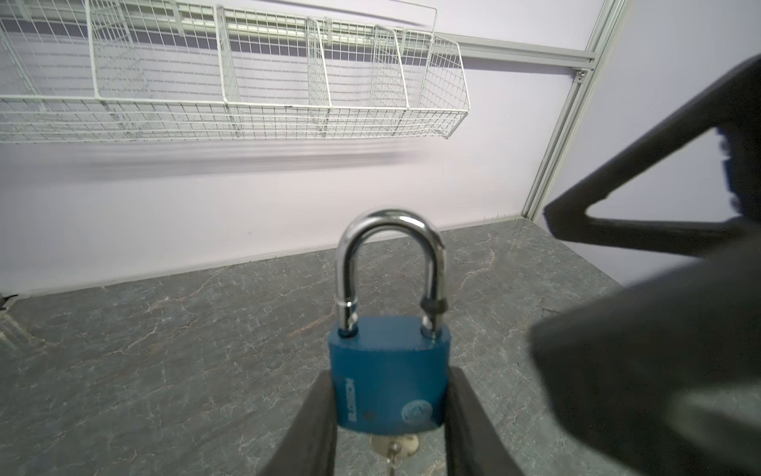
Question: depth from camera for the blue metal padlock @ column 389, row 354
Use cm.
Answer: 7.8 centimetres.

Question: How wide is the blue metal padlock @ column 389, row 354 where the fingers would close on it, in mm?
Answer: 34 millimetres.

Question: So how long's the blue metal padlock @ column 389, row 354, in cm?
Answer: 6.7 centimetres.

